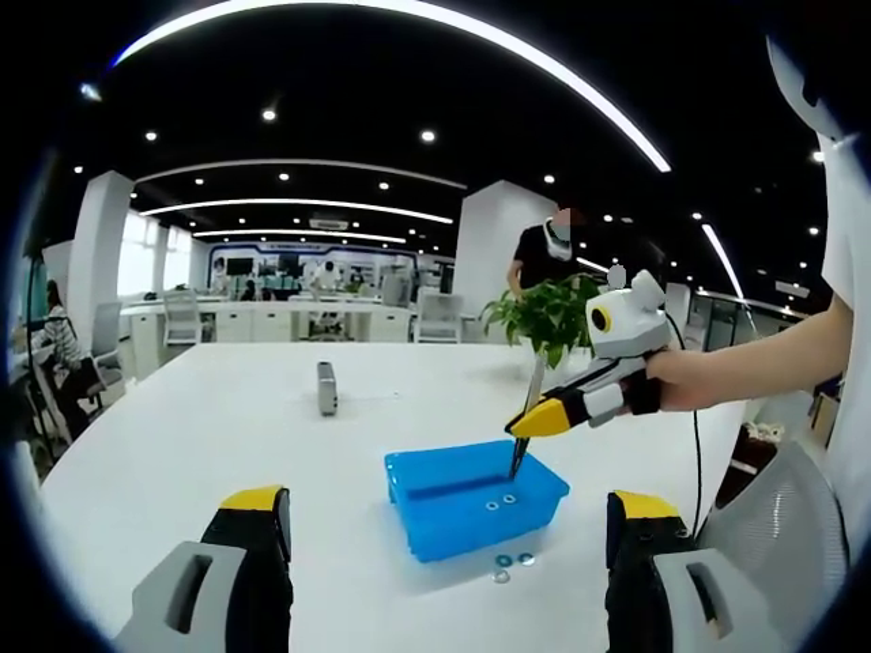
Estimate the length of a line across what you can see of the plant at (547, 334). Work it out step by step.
True span ≈ 23.0 cm
Endpoints: (535, 285), (555, 366)
Apparent span = sqrt((555 - 535)^2 + (366 - 285)^2) = 83 px
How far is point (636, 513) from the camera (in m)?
0.069
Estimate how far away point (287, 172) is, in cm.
303.5
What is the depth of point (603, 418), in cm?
21.6
